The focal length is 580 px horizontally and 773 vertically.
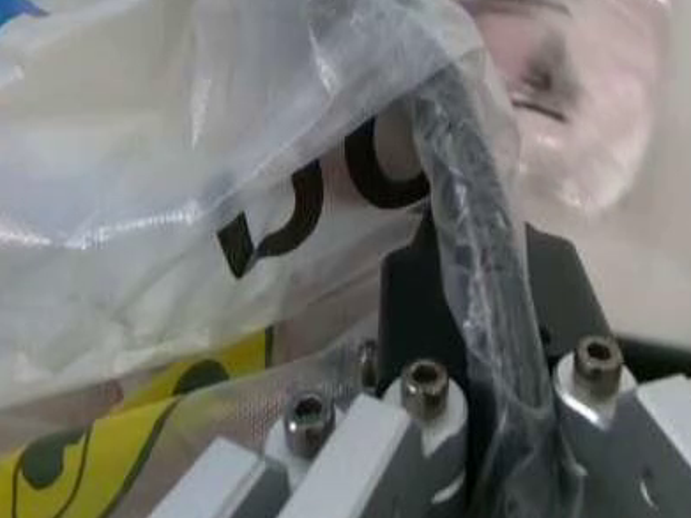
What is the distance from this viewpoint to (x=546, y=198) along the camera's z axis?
0.434m

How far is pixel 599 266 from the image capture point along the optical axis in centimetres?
45.1

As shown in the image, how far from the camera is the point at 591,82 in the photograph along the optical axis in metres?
0.327

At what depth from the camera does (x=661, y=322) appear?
0.455 metres

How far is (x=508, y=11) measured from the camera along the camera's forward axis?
0.351 m

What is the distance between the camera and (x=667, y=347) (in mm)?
463

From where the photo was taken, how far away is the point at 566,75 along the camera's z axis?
341 millimetres
